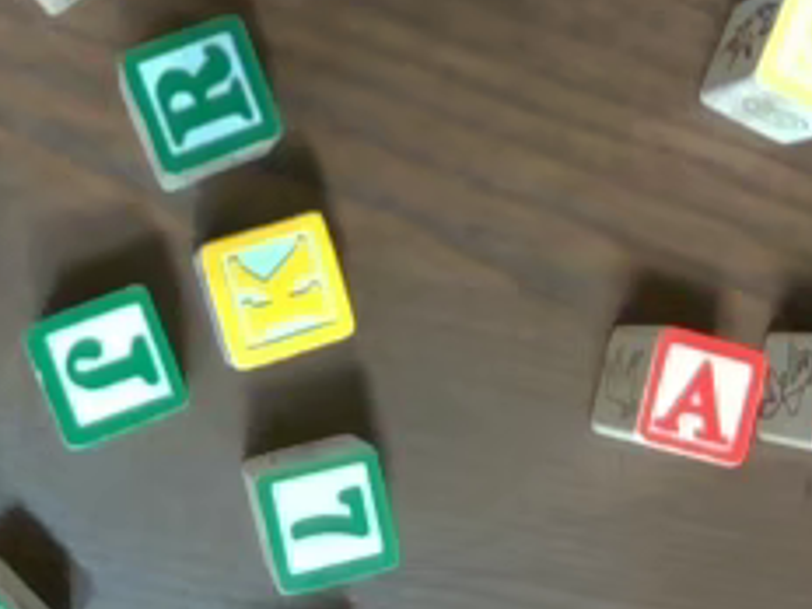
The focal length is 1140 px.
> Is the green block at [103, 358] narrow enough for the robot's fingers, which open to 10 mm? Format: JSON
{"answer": false}
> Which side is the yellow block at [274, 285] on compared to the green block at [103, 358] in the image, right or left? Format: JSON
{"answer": "right"}
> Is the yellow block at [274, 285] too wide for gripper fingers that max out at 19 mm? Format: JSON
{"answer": true}
